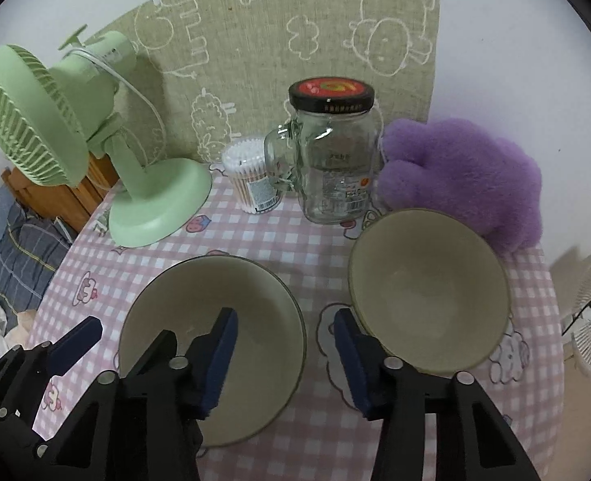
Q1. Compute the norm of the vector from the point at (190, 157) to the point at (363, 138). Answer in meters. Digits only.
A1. 0.299

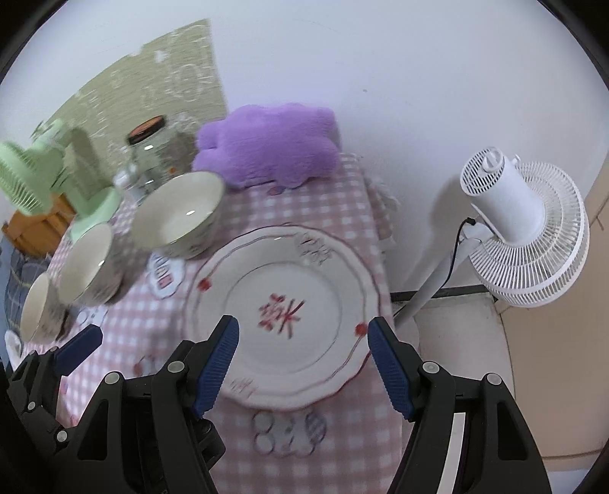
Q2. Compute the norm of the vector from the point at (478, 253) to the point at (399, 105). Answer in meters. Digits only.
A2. 0.307

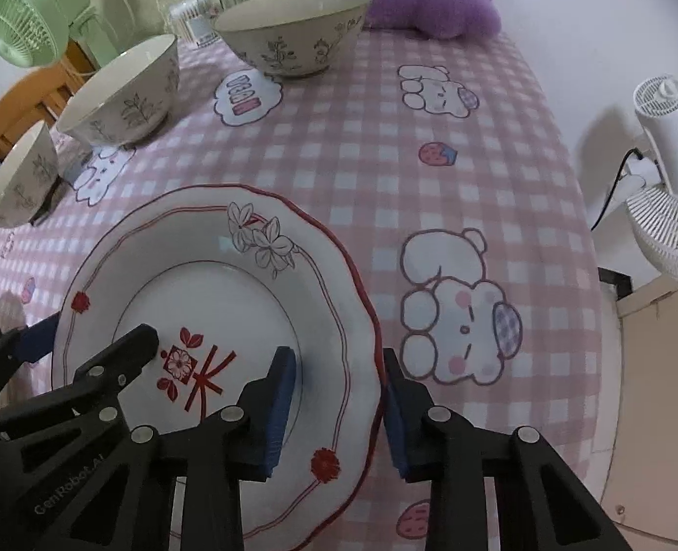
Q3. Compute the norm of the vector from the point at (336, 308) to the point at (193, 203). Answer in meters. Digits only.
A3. 0.090

